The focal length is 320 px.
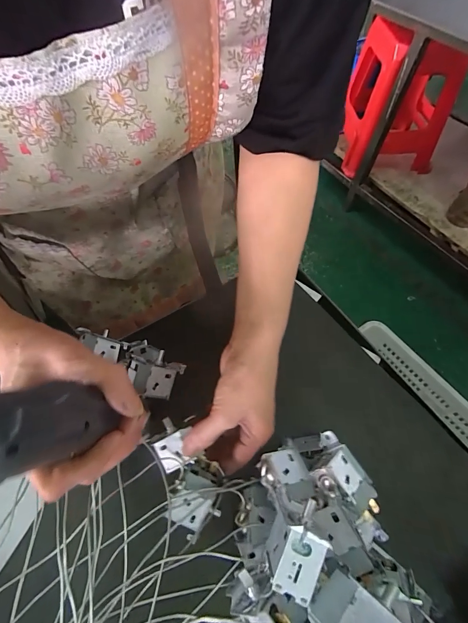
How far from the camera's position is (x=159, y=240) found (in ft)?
1.464

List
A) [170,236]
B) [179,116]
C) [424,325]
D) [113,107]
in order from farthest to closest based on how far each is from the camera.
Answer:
[424,325]
[170,236]
[179,116]
[113,107]

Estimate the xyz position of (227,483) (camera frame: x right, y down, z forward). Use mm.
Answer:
(-6, 156, 288)

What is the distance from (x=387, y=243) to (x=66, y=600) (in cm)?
143.1

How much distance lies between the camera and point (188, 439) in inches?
11.34

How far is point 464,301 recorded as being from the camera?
3.996ft

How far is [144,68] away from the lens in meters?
0.186

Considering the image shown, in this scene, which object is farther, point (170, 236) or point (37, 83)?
point (170, 236)

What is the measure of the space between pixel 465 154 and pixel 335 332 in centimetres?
163.4

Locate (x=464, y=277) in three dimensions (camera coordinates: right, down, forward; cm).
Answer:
(89.1, -13.1, 123.2)

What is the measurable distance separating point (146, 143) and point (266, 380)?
0.209 metres

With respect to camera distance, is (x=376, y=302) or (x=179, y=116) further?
(x=376, y=302)

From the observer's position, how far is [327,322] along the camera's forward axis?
441mm

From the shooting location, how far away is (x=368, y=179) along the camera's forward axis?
138.8 centimetres

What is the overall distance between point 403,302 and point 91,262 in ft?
4.073

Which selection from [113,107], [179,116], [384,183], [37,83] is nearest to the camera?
[37,83]

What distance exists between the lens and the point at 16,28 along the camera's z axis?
0.154m

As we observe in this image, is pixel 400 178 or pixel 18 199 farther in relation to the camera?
pixel 400 178

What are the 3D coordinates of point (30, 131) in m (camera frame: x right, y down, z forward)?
(-0.120, -0.106, 0.187)

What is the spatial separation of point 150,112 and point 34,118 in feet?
0.222

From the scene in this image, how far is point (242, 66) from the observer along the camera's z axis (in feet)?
0.680

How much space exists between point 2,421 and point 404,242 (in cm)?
146.4

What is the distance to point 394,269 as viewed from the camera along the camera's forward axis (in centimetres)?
131.8
